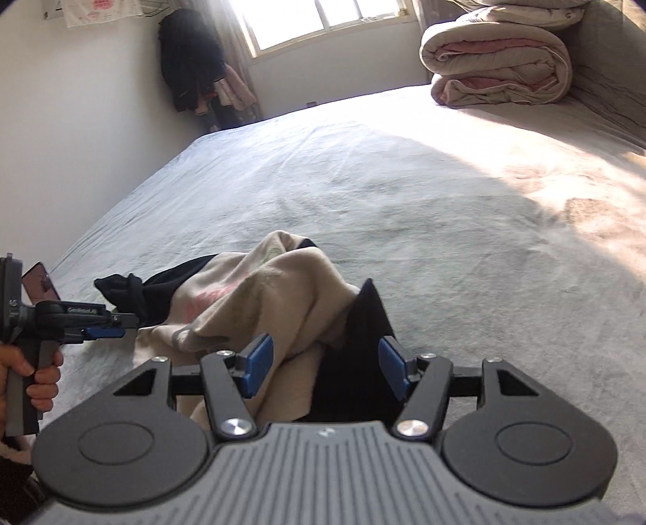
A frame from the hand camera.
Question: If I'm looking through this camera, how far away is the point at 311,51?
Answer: Looks like 203.3 cm.

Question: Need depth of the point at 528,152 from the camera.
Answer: Depth: 42.8 cm.

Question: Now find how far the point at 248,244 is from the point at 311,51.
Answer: Roughly 236.3 cm in a straight line.

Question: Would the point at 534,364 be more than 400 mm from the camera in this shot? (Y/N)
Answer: N

